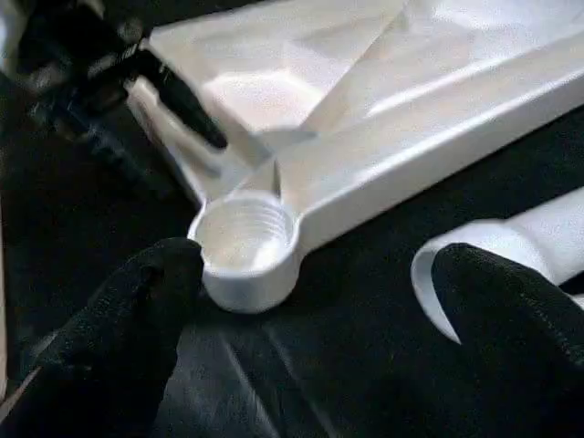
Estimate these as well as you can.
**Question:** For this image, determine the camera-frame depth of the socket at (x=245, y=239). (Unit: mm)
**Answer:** 201

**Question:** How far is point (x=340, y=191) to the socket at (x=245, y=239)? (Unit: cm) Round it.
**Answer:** 6

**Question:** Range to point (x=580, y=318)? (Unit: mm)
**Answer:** 62

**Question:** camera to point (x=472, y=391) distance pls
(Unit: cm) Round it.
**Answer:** 16

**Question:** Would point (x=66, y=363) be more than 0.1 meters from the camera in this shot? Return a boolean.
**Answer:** false

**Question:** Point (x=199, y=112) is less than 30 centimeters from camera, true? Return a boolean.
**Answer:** true

